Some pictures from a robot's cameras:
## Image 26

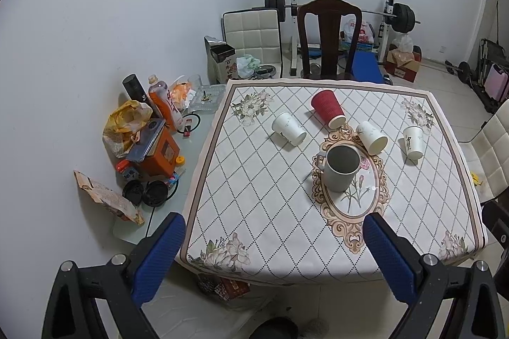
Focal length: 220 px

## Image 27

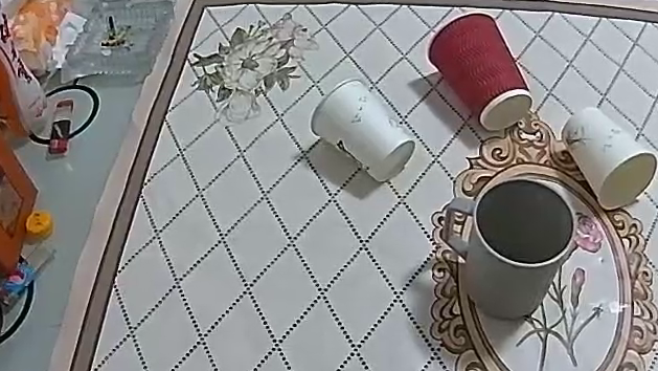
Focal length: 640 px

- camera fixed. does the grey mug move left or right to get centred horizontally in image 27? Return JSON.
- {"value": "left"}
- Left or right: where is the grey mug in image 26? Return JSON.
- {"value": "right"}
